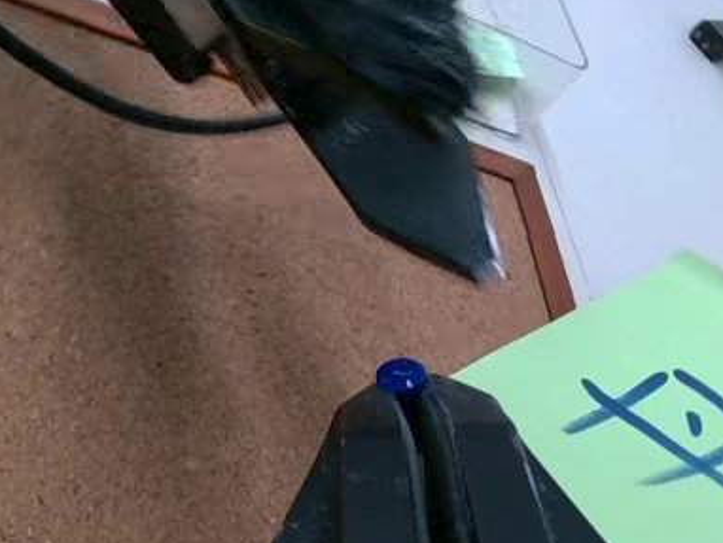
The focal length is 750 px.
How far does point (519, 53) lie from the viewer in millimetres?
421

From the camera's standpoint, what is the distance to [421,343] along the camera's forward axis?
0.280 meters

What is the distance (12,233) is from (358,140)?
125mm

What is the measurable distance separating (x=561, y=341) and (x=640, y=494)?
3.7 cm

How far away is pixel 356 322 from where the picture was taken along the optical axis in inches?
10.62

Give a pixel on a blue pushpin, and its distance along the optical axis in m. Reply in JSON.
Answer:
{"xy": [400, 375], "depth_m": 0.104}

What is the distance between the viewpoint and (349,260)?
288 mm

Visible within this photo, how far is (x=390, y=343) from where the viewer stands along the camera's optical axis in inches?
10.70

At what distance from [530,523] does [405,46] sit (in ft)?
0.272

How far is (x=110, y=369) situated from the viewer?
208mm

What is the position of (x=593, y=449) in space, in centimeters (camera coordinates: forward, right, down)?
(12.7, 4.0, 3.1)

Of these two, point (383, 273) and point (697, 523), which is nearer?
point (697, 523)

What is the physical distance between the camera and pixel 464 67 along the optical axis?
0.415 ft

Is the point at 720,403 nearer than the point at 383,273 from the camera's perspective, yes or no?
Yes

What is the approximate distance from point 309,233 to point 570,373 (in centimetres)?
15.8

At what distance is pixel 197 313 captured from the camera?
0.774 feet

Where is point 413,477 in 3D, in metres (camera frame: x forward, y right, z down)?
(0.073, 0.005, 0.021)

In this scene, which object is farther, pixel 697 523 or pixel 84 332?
pixel 84 332
